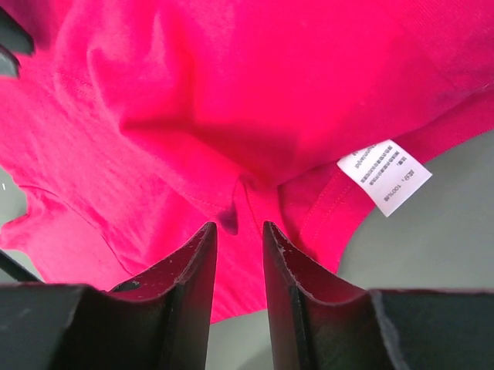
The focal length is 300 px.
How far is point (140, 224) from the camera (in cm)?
23.2
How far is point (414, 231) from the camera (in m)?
0.15
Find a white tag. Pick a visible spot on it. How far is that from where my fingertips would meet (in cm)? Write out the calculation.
Where the fingertips would meet: pixel (239, 228), depth ~ 14.9 cm
White tag: pixel (384, 176), depth ~ 13.0 cm
Forward = object depth - fingertip depth = 13.0 - 14.9 = -1.9 cm
Right of the fingertips ~ 6.3 cm
Down from the fingertips ~ -2.5 cm
Straight-line distance = sqrt(forward**2 + right**2 + down**2) = sqrt((-1.9)**2 + 6.3**2 + (-2.5)**2) = 7.0 cm
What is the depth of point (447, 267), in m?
0.15
